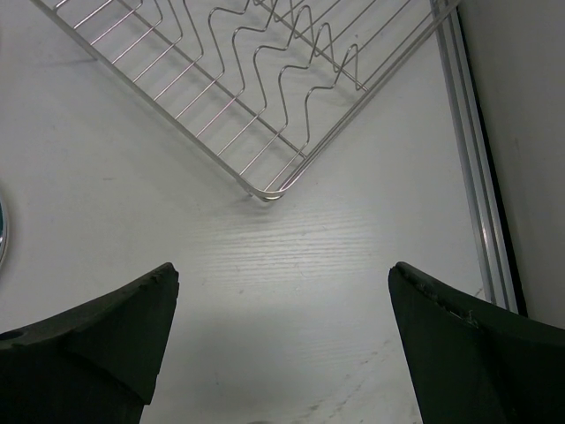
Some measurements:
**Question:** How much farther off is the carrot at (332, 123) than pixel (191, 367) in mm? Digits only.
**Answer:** no carrot in this image

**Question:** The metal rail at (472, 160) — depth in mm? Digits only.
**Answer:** 408

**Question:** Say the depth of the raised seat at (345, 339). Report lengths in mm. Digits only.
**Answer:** no raised seat in this image

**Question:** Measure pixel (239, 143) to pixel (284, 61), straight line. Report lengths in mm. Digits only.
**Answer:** 115

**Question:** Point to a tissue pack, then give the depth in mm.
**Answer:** no tissue pack in this image

